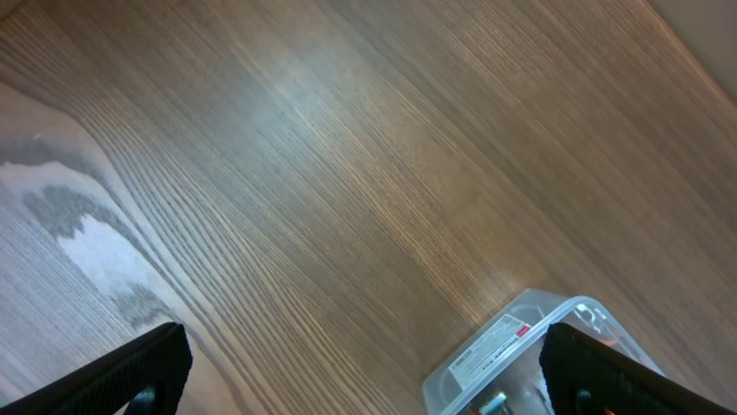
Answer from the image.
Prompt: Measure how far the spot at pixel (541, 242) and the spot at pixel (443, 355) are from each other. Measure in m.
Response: Close to 0.162 m.

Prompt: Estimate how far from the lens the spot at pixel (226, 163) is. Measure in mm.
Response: I'd estimate 395 mm.

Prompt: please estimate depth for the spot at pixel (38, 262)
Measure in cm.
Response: It's 38.6 cm away.

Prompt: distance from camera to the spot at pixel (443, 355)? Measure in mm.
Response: Around 399 mm.

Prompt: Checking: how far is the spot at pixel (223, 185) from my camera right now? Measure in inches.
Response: About 15.5 in.

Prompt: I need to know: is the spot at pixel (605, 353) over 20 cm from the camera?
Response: no

